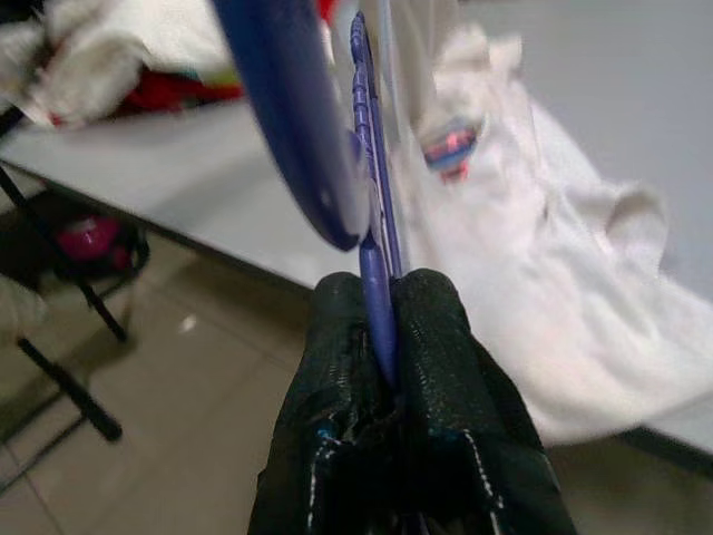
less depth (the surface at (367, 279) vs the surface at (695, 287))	The surface at (367, 279).
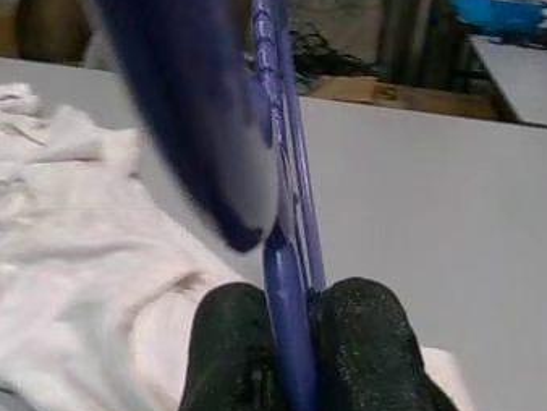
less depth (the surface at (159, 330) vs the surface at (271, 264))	The surface at (271, 264).
